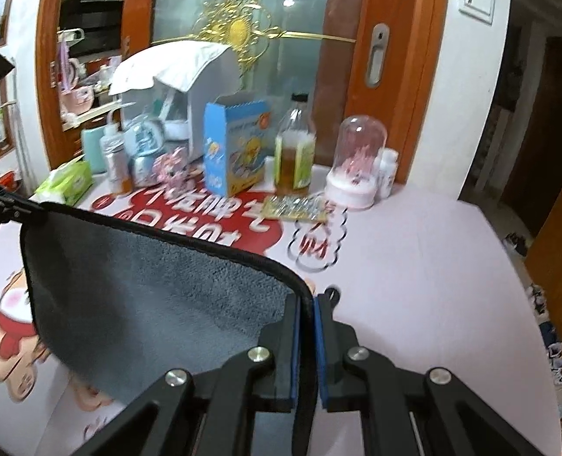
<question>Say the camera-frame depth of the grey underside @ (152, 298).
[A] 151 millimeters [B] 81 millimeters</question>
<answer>[A] 151 millimeters</answer>
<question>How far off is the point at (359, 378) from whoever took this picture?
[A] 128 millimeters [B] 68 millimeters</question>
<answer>[B] 68 millimeters</answer>
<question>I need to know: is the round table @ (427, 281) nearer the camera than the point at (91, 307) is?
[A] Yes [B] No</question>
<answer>[B] No</answer>
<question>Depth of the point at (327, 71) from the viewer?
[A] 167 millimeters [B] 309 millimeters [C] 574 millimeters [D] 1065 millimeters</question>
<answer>[C] 574 millimeters</answer>
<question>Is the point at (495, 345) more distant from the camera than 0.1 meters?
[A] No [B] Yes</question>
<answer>[B] Yes</answer>
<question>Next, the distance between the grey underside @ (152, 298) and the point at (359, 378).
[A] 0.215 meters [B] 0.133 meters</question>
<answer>[B] 0.133 meters</answer>
